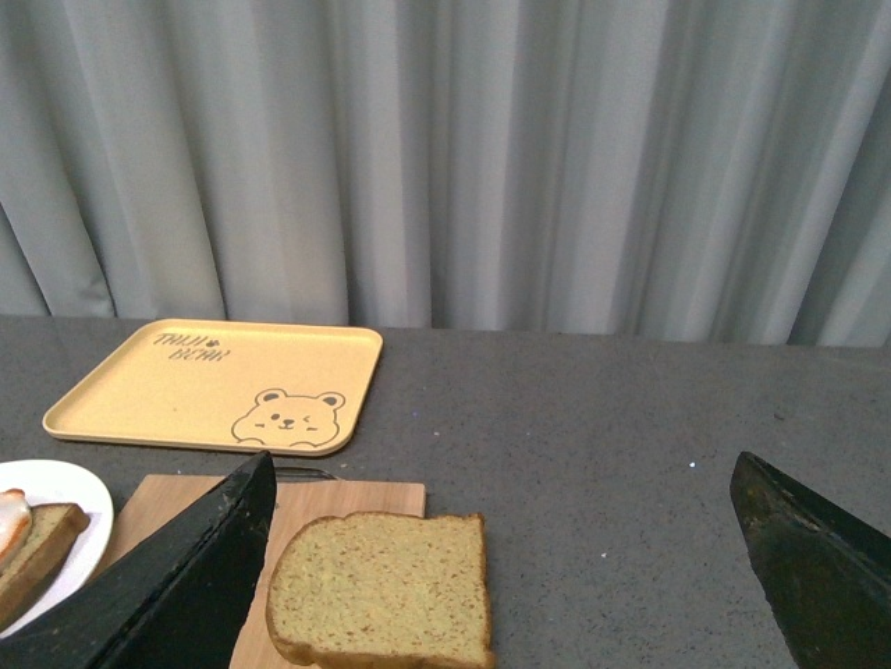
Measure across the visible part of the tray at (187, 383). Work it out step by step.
Real size ≈ 31.3 cm
Edge pixels: (83, 379), (365, 393)
Size in pixels = √((365 − 83)² + (393 − 379)²) = 282 px
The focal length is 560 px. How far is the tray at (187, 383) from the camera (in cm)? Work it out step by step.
Distance = focal length × real size ÷ size in pixels = 560 × 31.3 ÷ 282 = 62.2 cm
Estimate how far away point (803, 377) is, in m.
0.640
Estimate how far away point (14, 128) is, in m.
0.612
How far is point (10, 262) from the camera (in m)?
0.708
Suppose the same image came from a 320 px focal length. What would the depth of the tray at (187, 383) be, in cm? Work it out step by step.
Distance = focal length × real size ÷ size in pixels = 320 × 31.3 ÷ 282 = 35.5 cm
